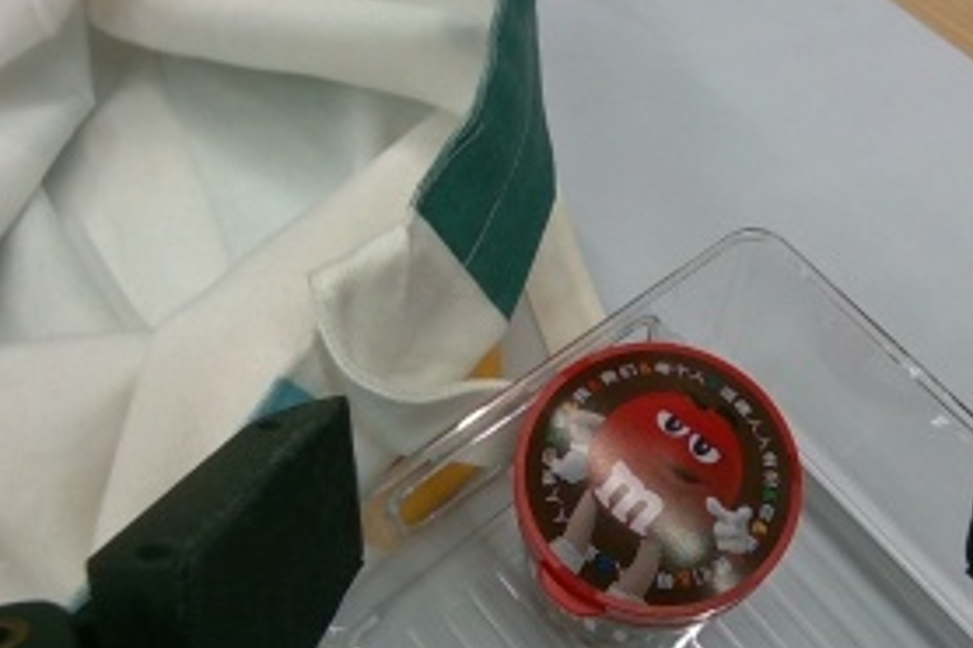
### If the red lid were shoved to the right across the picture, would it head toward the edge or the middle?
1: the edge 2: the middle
1

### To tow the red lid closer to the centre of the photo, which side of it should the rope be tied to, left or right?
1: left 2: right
1

